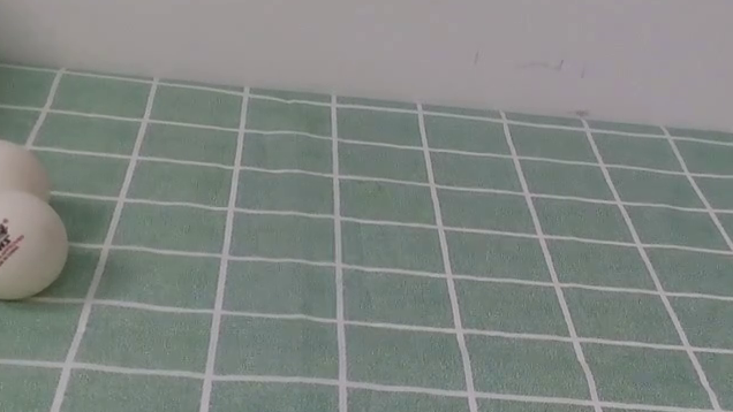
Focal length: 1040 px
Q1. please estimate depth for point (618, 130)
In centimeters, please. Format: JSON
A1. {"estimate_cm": 58.6}

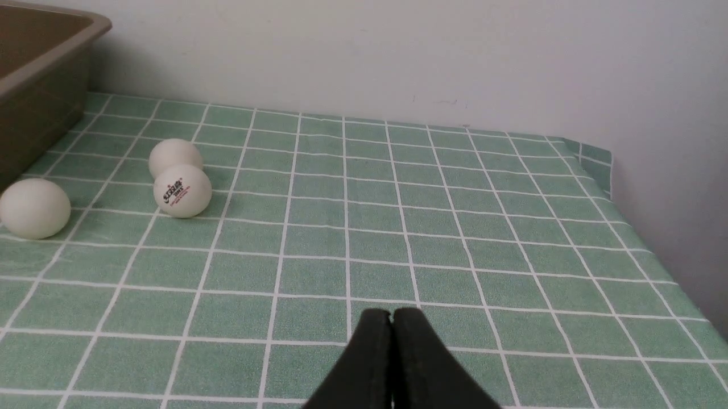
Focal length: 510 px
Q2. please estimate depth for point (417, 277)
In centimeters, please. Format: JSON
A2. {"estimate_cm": 36.5}

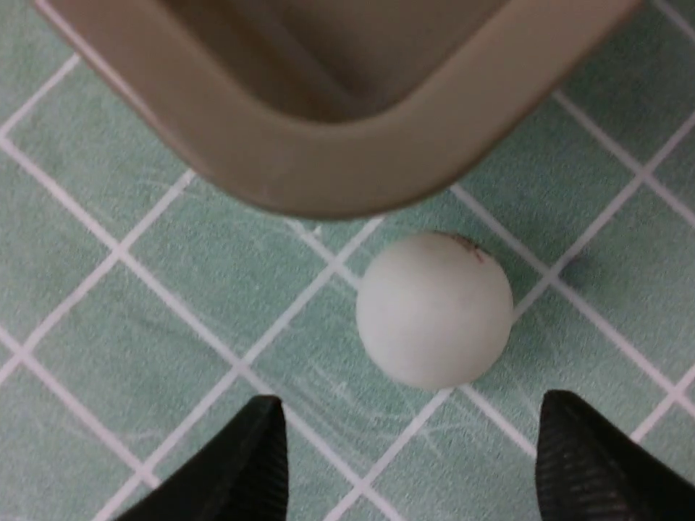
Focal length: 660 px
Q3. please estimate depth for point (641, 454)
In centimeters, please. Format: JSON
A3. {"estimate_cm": 8.8}

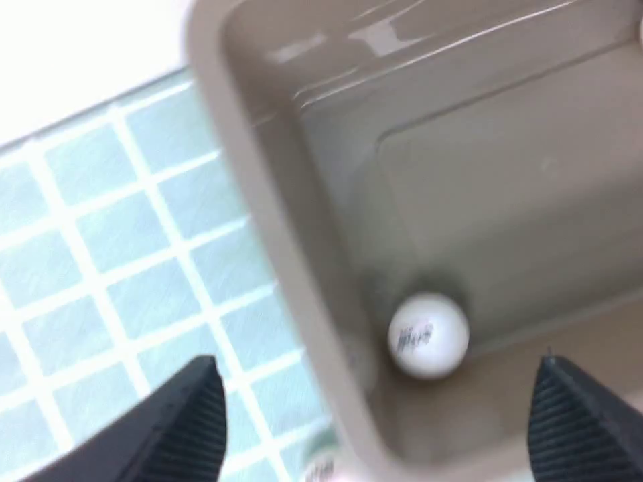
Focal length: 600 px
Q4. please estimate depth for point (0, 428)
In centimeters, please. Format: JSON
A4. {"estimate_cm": 32.4}

